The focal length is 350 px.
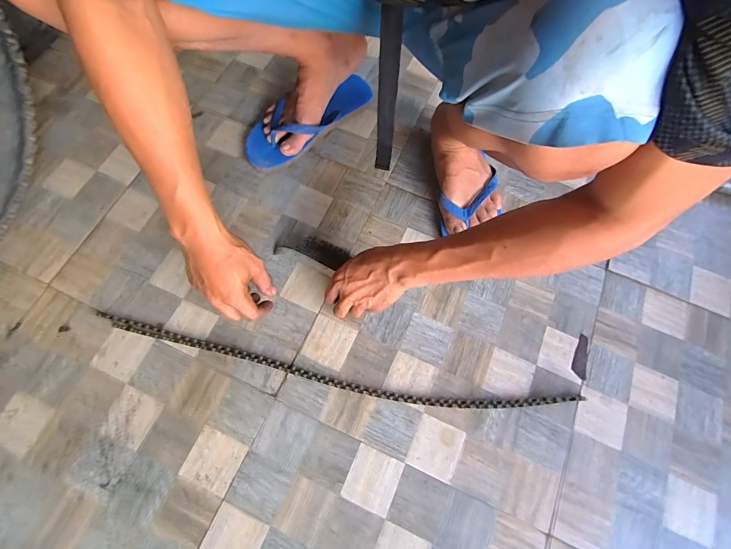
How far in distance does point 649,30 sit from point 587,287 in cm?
47.5

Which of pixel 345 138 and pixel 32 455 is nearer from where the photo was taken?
pixel 32 455

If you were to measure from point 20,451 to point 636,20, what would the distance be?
0.759 meters

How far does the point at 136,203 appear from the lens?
60.0 centimetres

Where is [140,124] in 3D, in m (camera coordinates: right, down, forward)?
(-0.224, -0.150, 0.353)

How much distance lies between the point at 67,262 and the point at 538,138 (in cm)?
67.9

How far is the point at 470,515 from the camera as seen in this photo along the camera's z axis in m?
0.457

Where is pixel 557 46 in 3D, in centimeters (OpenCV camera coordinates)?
(10.3, -12.2, 18.5)

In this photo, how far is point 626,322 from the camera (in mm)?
548

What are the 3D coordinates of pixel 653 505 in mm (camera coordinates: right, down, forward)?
(375, 300, 460)

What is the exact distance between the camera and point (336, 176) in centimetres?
63.2

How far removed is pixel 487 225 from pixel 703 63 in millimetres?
223

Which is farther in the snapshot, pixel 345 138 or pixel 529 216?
pixel 345 138

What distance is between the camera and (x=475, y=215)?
1.871ft

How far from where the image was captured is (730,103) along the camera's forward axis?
18.3 centimetres

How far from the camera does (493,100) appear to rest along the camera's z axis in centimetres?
23.8

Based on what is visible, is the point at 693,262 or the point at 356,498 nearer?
the point at 356,498

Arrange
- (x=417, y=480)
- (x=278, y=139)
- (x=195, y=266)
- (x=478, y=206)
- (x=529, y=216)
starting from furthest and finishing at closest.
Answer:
(x=278, y=139)
(x=478, y=206)
(x=417, y=480)
(x=195, y=266)
(x=529, y=216)

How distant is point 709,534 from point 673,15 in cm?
60.9

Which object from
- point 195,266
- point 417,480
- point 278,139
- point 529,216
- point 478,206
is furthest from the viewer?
point 278,139

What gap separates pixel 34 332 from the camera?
20.97 inches

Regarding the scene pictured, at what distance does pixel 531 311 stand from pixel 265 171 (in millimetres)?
510

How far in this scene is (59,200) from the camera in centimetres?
60.7
